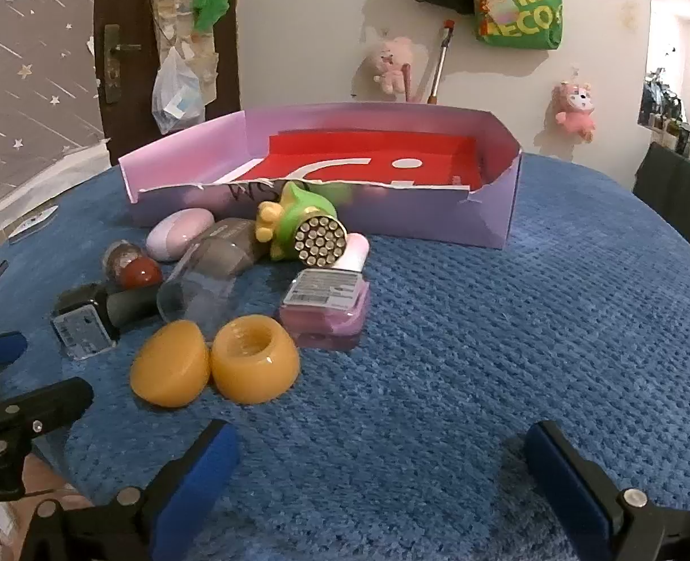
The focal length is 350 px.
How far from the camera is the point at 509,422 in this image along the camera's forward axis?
108mm

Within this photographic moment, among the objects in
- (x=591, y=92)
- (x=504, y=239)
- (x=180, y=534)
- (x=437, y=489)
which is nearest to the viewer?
(x=180, y=534)

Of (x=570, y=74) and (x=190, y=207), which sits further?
(x=570, y=74)

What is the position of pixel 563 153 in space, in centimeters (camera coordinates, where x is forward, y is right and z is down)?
(120.1, 90.1, -57.6)

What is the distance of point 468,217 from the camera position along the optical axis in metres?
0.201

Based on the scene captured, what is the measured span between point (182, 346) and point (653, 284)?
285 mm

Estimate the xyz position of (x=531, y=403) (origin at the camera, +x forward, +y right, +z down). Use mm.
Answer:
(114, 71, 46)

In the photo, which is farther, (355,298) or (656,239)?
(656,239)

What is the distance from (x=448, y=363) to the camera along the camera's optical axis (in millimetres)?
134

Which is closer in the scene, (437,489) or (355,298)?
(437,489)

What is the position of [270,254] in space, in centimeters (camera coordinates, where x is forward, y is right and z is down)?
(21.5, -4.7, -1.6)

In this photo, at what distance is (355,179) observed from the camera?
0.334m

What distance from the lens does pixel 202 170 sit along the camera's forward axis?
374 millimetres

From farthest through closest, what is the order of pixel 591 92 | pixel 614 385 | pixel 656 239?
1. pixel 591 92
2. pixel 656 239
3. pixel 614 385

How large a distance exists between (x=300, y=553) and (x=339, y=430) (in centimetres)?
4.6

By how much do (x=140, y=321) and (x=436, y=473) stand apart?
0.167 m

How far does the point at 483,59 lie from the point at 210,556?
1.514 m

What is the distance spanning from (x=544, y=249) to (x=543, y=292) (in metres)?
0.057

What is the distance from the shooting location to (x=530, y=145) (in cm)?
123.4

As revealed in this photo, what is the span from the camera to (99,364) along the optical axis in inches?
5.70

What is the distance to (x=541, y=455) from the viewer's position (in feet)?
0.276

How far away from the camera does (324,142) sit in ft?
1.357

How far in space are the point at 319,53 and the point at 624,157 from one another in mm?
1384
